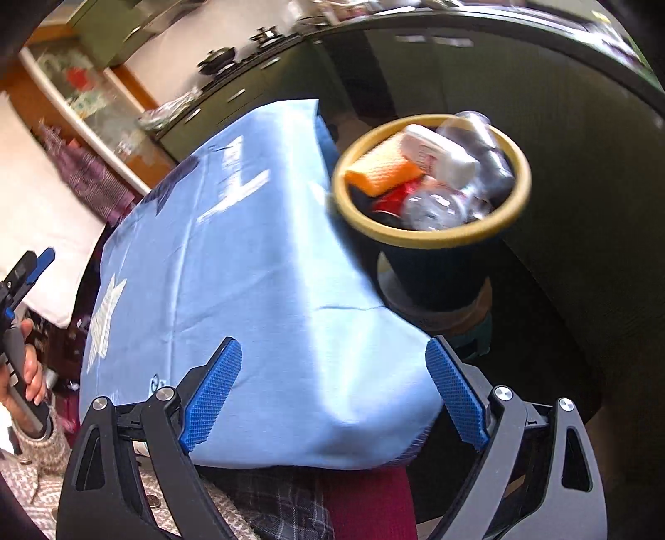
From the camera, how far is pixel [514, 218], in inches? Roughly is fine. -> 7 inches
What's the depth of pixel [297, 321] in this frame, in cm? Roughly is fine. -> 17 centimetres
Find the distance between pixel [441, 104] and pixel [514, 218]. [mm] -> 669 millimetres
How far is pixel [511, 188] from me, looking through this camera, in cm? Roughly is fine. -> 21 centimetres
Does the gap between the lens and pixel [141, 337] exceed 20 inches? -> no
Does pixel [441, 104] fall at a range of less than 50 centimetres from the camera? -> no
